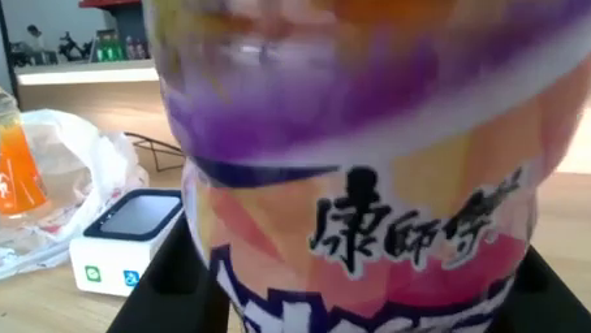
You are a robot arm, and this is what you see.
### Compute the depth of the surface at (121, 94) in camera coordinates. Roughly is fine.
863 mm.

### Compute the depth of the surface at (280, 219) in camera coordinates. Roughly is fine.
61 mm.

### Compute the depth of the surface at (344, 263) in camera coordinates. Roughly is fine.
62 mm.

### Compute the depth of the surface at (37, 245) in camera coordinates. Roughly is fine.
540 mm.

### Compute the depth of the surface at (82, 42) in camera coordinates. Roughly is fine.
2766 mm.

